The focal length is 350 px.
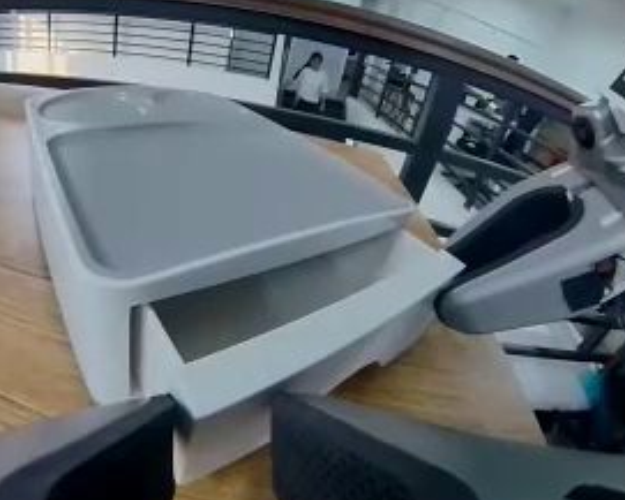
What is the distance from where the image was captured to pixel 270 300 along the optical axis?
185 mm

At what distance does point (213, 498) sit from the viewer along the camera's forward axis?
12.9cm

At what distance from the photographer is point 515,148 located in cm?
291.6

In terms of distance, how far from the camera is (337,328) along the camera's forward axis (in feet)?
0.41

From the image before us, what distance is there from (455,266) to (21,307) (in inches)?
10.09

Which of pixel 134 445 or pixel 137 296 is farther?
pixel 137 296

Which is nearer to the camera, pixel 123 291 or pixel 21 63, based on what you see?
pixel 123 291

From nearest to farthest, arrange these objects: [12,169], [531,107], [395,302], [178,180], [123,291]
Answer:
[123,291], [395,302], [178,180], [12,169], [531,107]

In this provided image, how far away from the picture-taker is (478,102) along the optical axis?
3.37 m

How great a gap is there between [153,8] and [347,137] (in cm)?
48.9

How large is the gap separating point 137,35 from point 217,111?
6.38 meters

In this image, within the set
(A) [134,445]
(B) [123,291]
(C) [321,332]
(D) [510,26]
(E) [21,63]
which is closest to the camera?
(A) [134,445]

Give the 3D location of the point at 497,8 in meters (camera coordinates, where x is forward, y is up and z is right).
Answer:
(5.278, 4.063, 3.428)

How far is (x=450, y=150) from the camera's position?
2.676ft

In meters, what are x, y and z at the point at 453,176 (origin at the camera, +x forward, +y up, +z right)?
(3.210, 0.658, 1.304)

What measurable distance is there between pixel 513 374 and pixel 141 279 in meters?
0.28

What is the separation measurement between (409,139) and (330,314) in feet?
2.38

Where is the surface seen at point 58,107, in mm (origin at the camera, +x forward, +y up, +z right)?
(208, 112, -190)

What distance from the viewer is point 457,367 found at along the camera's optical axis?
0.813 feet

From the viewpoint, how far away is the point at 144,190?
15.4 centimetres

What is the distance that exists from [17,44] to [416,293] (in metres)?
7.30

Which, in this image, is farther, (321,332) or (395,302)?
(395,302)

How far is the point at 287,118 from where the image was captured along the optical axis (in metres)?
0.73
